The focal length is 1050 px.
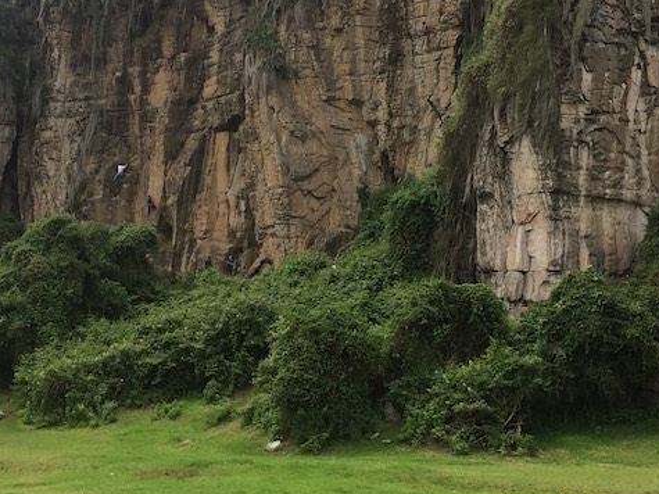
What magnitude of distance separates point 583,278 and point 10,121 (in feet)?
98.9

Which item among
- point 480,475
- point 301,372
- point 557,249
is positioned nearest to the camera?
point 480,475

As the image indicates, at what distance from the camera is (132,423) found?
2530 cm

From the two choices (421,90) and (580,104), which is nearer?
(580,104)

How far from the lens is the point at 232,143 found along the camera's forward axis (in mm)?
40216

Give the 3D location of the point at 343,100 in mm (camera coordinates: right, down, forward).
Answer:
(461, -5139, 36920)

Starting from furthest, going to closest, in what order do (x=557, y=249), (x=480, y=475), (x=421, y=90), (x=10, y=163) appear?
(x=10, y=163) > (x=421, y=90) > (x=557, y=249) > (x=480, y=475)

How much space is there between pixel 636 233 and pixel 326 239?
12.6 metres

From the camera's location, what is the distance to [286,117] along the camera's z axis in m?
37.2

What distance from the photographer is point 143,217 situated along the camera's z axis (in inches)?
1676

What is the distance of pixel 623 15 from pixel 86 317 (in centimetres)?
1810

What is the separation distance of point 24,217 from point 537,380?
30.5 metres

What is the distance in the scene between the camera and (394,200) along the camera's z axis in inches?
1226

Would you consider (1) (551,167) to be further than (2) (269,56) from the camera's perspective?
No

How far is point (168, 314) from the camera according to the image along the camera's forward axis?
30044 mm

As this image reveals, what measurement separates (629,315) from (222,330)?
10174mm

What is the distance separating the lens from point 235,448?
70.8 feet

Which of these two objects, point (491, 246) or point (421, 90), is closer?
point (491, 246)

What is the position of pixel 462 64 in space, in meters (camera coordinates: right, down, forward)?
(4.23, -5.85, 34.05)

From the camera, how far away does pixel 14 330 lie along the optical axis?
102 feet

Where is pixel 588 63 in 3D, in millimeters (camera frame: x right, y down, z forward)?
(6498, -4634, 27063)

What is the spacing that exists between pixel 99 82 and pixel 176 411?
22595 millimetres

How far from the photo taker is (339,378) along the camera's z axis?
21698 millimetres
